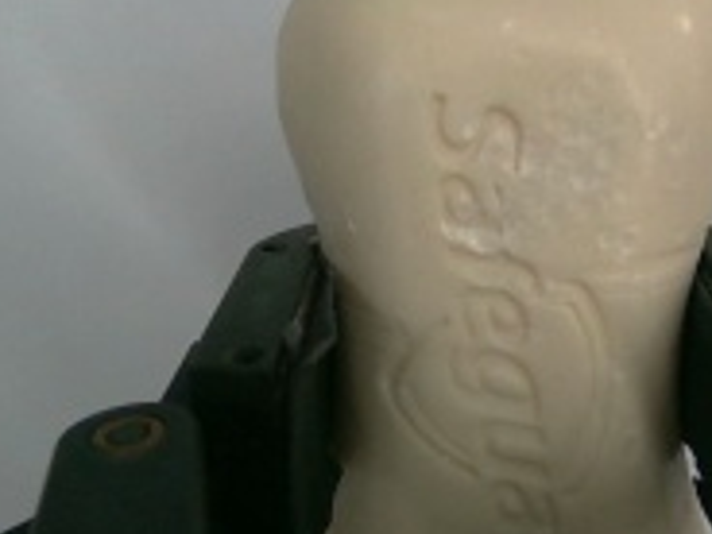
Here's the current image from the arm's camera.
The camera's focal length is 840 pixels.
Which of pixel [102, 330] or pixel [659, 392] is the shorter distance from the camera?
pixel [659, 392]

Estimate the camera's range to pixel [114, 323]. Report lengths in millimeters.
176 mm

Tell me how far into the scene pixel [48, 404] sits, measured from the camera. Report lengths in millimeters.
174 mm

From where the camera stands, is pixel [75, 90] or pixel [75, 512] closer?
pixel [75, 512]

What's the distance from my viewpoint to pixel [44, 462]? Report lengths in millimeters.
173 mm

